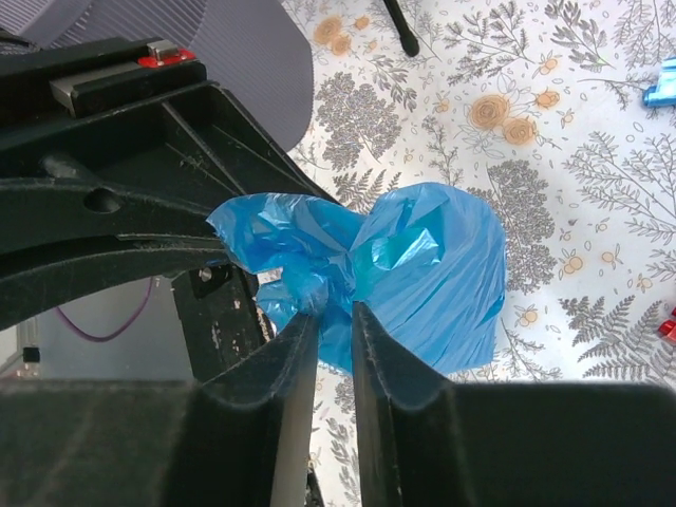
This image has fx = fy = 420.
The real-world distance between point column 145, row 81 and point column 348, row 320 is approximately 10.4 cm.
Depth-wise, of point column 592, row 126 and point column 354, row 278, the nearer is point column 354, row 278.
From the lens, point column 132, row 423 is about 3.2 cm away.
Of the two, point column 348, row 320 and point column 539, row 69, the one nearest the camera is point column 348, row 320.
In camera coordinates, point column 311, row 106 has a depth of 55.4 cm.
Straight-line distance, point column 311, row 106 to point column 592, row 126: 33.3 cm.
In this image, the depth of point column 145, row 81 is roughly 13.5 cm.
